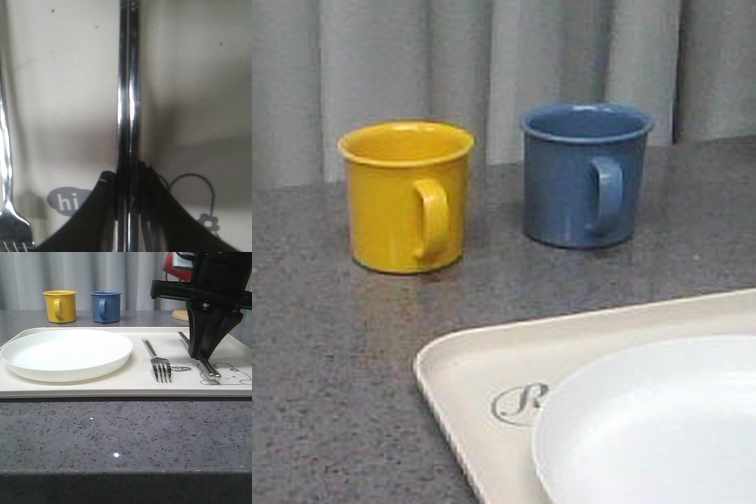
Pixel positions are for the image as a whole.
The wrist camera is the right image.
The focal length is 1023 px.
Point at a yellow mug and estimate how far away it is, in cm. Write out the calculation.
Location: (407, 197)
Endpoints: (347, 197), (468, 197)
Apparent size = 468 − 347 = 121 px
Physical size ≈ 6.9 cm
Depth = focal length × physical size ÷ apparent size = 1023 × 6.9 ÷ 121 = 58.3 cm
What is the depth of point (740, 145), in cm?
78.2
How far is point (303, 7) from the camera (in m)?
0.690
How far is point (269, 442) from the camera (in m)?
0.438
